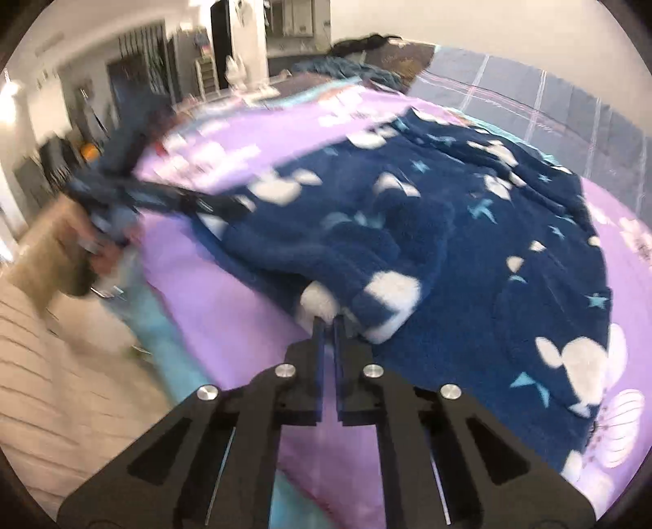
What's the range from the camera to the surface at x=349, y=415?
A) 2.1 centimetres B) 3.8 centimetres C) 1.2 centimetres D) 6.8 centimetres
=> D) 6.8 centimetres
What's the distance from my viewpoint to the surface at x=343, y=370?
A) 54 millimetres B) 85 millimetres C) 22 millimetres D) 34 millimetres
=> B) 85 millimetres
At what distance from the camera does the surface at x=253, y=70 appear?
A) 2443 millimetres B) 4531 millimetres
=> A) 2443 millimetres
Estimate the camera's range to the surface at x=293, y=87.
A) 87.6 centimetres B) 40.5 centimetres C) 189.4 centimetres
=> A) 87.6 centimetres
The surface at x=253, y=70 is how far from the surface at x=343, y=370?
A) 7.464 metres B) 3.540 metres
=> B) 3.540 metres
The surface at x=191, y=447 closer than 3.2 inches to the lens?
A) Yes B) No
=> A) Yes
